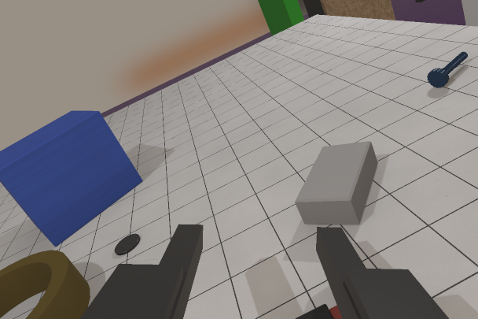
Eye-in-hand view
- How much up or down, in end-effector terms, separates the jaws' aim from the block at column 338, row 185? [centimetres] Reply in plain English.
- Move 1.6 cm up.
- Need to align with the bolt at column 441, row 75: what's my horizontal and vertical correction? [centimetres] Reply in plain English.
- That's 13.3 cm to the right and 7.3 cm up.
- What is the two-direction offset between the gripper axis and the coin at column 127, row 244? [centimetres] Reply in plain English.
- 8.9 cm to the left and 4.2 cm down.
